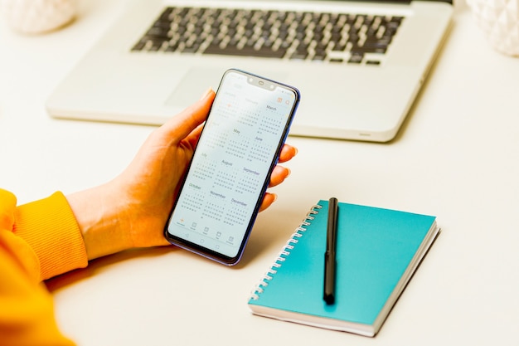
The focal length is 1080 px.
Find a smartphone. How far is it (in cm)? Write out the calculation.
Location: (232, 165)
Opposite edges: (197, 253), (265, 79)
Size in the image = √((265 − 197)² + (253 − 79)²) = 187 px
Real size ≈ 15.6 cm
Distance from the camera = focal length × real size / size in the image = 1080 × 15.6 / 187 = 90.1 cm
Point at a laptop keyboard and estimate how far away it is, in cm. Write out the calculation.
Location: (271, 35)
Opposite edges: (147, 32), (390, 37)
Size in the image = √((390 − 147)² + (37 − 32)²) = 243 px
Real size ≈ 25.6 cm
Distance from the camera = focal length × real size / size in the image = 1080 × 25.6 / 243 = 113.8 cm
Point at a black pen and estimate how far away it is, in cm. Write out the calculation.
Location: (330, 253)
Opposite edges: (328, 304), (332, 197)
Size in the image = √((332 − 328)² + (304 − 197)²) = 107 px
Real size ≈ 8.3 cm
Distance from the camera = focal length × real size / size in the image = 1080 × 8.3 / 107 = 83.8 cm
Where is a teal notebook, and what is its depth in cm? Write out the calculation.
Location: (356, 270)
Opposite edges: (252, 310), (436, 226)
Size in the image = √((436 − 252)² + (310 − 226)²) = 202 px
Real size ≈ 15.8 cm
Distance from the camera = focal length × real size / size in the image = 1080 × 15.8 / 202 = 84.5 cm
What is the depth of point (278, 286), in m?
0.844
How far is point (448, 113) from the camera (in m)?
1.014
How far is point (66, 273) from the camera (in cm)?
91.4
